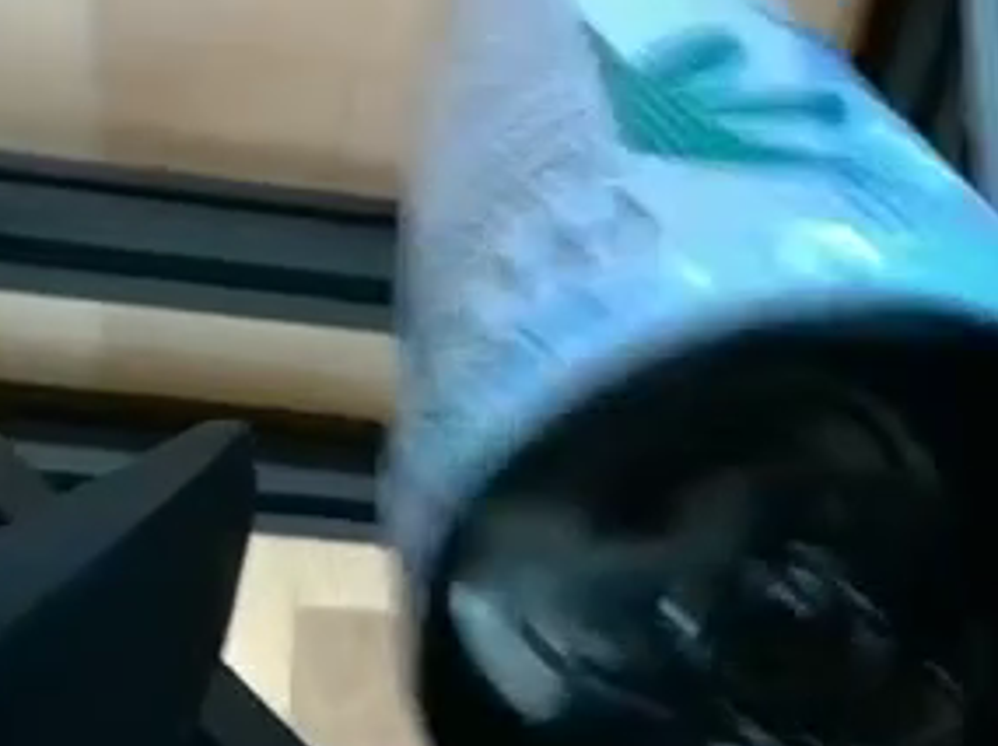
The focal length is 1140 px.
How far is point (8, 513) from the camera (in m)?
0.144
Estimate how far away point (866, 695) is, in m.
0.099
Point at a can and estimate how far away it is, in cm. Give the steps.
Pixel: (782, 492)
Edges: (411, 685), (948, 167)
Size in pixels = √((948 − 411)² + (685 − 167)²) = 746 px
Physical size ≈ 6.3 cm
Distance = focal length × physical size / size in pixels = 1140 × 6.3 / 746 = 9.6 cm
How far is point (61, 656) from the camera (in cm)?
7.2
